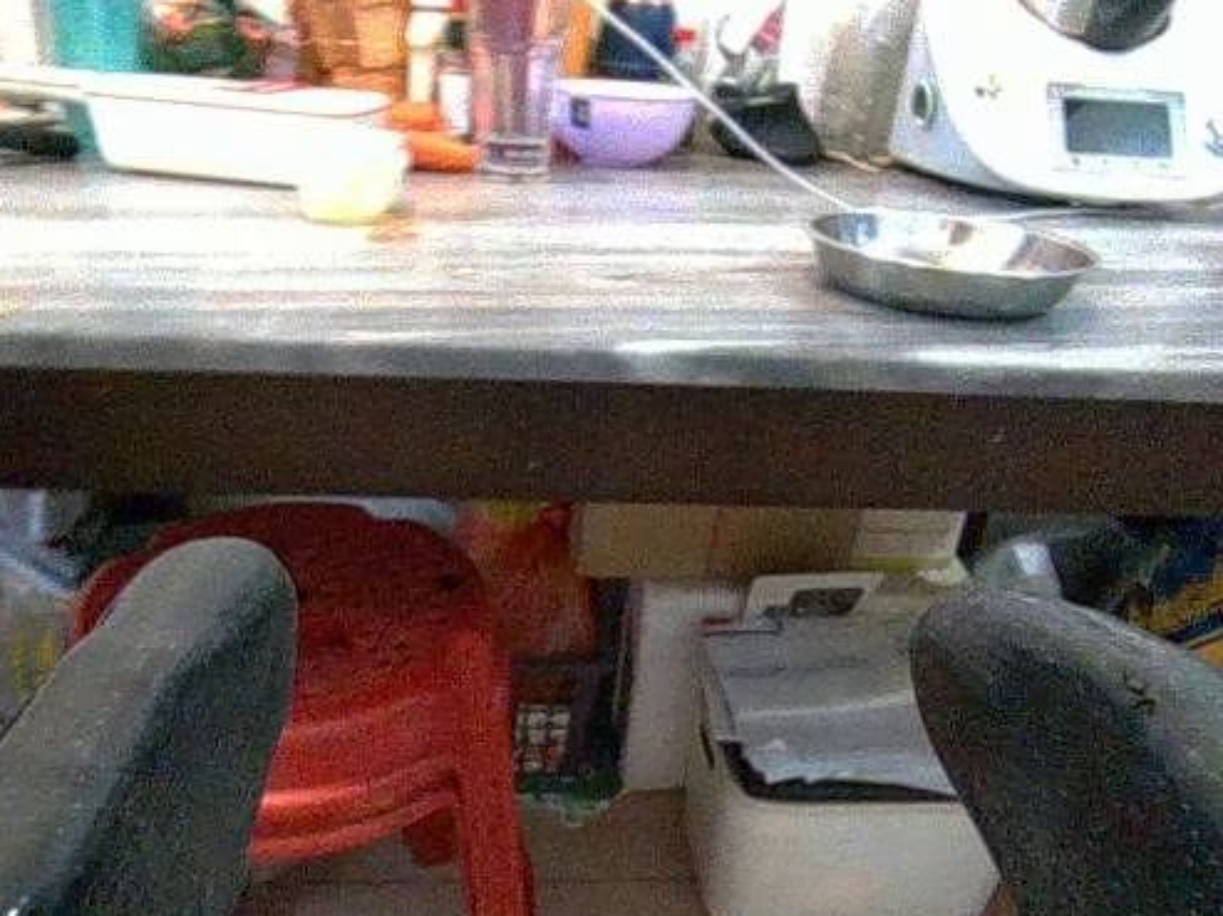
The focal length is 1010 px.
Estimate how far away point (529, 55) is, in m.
0.74
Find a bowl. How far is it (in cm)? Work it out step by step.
Pixel: (901, 274)
Edge pixels: (816, 251), (1078, 279)
Size in pixels = sqrt((1078 - 816)^2 + (279 - 251)^2) = 263 px
True size ≈ 13.1 cm
Depth = focal length * true size / size in pixels = 1010 * 13.1 / 263 = 50.3 cm
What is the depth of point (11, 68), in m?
0.76
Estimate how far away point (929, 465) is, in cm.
49.5
